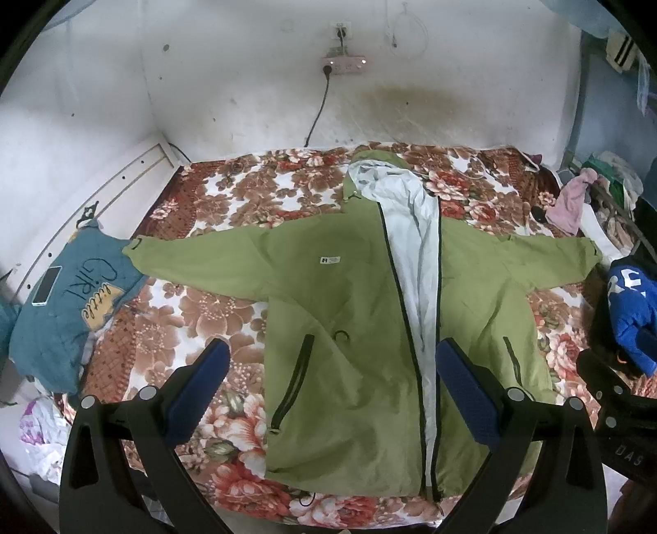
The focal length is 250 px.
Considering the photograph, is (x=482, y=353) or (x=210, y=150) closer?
(x=482, y=353)

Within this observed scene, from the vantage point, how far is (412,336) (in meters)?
0.479

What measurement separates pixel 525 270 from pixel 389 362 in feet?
1.579

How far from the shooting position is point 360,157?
2.749 feet

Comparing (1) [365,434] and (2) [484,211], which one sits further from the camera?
(2) [484,211]

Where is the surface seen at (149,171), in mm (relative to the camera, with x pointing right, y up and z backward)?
(-901, 492, -927)

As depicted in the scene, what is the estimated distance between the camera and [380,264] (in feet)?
2.024

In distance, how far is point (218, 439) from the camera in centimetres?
34.2

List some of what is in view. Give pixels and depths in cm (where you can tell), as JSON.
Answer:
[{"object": "large olive-green hooded jacket", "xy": [353, 312], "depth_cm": 52.0}, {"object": "flower-patterned bed", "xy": [230, 206], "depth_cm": 88.8}, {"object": "phone", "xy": [47, 286]}]

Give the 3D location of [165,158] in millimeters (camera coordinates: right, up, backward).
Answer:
(-883, 593, -1020)

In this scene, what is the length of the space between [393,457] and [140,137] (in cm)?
150.8

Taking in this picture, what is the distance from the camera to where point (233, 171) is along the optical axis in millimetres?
1027

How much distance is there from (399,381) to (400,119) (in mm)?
1025

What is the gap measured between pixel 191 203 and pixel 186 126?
1.593 feet

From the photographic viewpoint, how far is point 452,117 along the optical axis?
2.900 ft

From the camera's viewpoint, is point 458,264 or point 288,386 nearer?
point 288,386

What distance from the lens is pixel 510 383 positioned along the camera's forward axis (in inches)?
13.64

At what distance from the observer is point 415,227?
0.710 meters
